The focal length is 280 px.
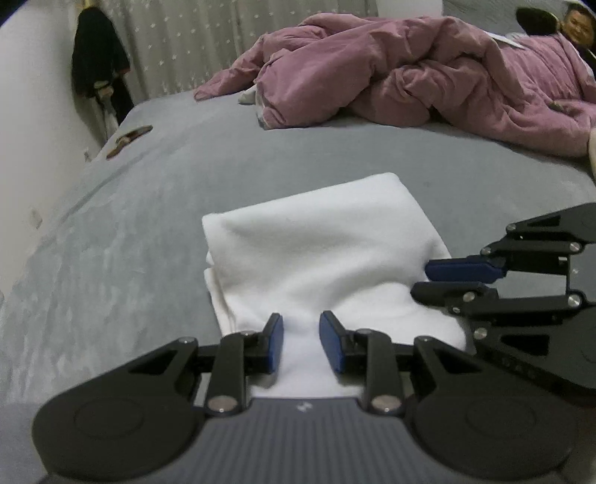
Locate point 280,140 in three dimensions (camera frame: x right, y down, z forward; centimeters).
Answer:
(-4.0, -18.9, 42.3)

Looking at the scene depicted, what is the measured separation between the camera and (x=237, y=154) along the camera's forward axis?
0.401 m

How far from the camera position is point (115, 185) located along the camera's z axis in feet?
1.291

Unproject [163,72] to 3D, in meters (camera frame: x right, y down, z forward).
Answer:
(-1.135, -1.480, 1.647)

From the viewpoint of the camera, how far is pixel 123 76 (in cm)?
148.5

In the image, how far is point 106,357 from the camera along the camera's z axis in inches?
6.67

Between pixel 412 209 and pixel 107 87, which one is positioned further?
pixel 107 87

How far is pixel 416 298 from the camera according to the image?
168mm

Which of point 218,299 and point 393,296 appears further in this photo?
point 218,299

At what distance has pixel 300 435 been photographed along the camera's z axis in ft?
0.161

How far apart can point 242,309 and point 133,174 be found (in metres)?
0.416

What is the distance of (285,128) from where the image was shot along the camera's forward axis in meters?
0.477

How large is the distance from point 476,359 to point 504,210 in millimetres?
248

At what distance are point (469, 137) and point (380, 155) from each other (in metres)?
0.198

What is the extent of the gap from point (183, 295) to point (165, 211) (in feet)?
0.484

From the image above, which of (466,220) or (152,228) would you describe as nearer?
(466,220)

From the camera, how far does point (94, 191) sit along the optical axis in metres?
0.393
